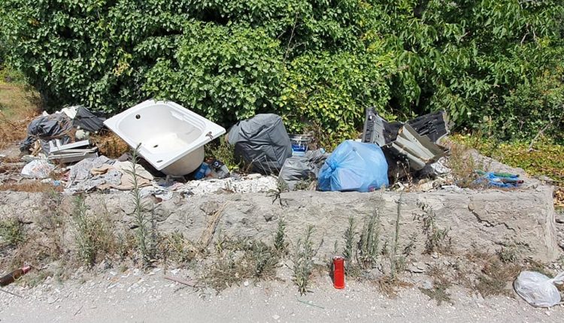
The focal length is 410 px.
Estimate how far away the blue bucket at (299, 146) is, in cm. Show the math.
Endpoints: (289, 137), (311, 137)
Physical size ≈ 25.7 cm
Apparent size = 311 - 289 = 22 px
Depth = focal length * physical size / apparent size = 410 * 25.7 / 22 = 479.0 cm
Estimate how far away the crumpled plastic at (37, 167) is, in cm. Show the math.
Endpoints: (23, 166), (53, 170)
Physical size ≈ 31.4 cm
Apparent size = sqrt((53 - 23)^2 + (170 - 166)^2) = 30 px
Depth = focal length * physical size / apparent size = 410 * 31.4 / 30 = 429.1 cm
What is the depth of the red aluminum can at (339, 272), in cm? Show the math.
Endpoints: (338, 256), (339, 289)
Physical size ≈ 24.1 cm
Apparent size = sqrt((339 - 338)^2 + (289 - 256)^2) = 33 px
Depth = focal length * physical size / apparent size = 410 * 24.1 / 33 = 299.4 cm
